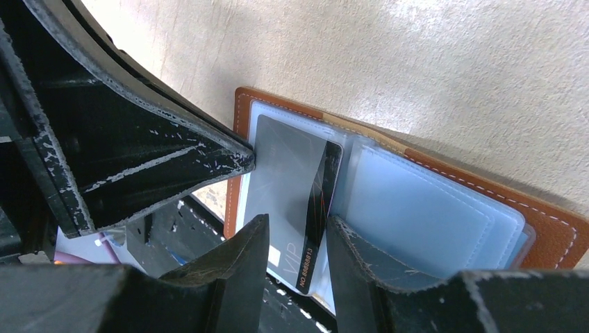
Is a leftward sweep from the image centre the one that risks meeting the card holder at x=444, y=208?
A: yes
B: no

B

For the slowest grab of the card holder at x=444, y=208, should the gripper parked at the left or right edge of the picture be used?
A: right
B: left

B

